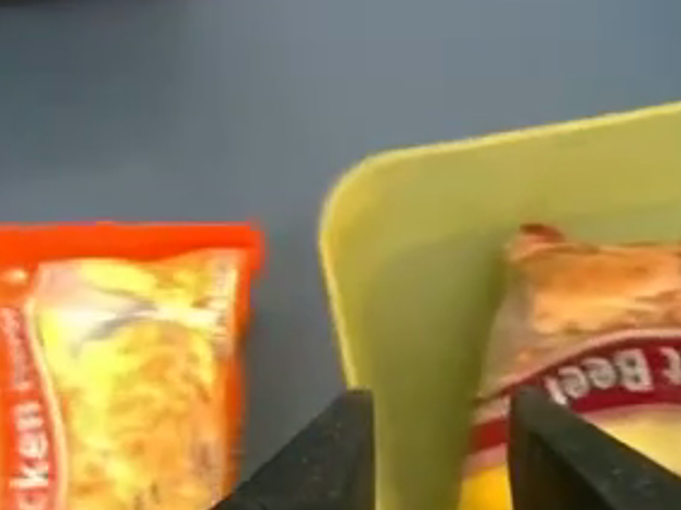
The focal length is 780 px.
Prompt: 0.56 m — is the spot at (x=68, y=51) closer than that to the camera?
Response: yes

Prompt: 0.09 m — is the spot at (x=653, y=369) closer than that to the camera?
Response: no

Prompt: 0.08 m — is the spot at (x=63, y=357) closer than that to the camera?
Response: no

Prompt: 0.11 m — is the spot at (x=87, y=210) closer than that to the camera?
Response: no

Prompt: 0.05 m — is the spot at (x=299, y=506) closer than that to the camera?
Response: no

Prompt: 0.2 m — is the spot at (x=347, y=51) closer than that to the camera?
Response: no

